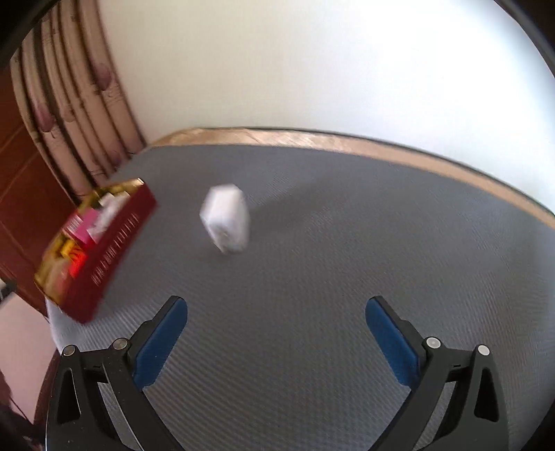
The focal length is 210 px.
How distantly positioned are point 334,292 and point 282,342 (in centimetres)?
6.2

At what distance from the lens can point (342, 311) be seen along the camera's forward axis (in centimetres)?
16.5

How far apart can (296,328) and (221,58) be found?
1.808ft

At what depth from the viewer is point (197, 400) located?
0.13 meters

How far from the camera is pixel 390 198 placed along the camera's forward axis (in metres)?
0.24

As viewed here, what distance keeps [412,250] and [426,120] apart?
293mm

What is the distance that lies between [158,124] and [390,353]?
87.3 cm

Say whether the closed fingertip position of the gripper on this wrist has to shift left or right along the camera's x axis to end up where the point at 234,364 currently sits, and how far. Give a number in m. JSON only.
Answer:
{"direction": "left", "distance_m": 0.035}

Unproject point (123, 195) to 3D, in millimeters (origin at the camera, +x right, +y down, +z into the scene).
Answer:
(-262, -69, 295)

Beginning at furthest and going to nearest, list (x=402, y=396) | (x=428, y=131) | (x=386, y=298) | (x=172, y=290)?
(x=428, y=131), (x=172, y=290), (x=386, y=298), (x=402, y=396)

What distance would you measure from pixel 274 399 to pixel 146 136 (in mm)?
978

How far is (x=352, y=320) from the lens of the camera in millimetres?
158

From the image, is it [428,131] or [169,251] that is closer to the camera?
[169,251]

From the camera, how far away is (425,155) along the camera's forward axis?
0.30 m

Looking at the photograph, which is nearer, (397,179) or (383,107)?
(397,179)

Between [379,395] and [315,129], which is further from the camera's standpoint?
[315,129]

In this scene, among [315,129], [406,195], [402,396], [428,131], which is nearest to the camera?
[402,396]

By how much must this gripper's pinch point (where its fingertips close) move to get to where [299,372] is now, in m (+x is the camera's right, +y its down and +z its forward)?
(0.017, 0.068, 0.009)

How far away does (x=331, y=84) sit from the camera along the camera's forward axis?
33.0 cm

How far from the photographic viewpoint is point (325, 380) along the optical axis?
130mm

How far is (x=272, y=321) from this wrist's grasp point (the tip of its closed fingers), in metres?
0.06

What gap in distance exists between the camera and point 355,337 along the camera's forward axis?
0.15m

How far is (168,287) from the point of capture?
20.6 cm

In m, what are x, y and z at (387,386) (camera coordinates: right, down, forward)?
(0.085, 0.114, 0.115)

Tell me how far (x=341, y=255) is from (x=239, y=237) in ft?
0.34

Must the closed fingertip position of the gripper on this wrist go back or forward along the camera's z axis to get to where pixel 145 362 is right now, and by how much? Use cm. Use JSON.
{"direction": "back", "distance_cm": 7.0}

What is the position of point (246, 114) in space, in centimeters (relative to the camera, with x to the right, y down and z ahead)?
(-7.5, -30.2, 47.1)
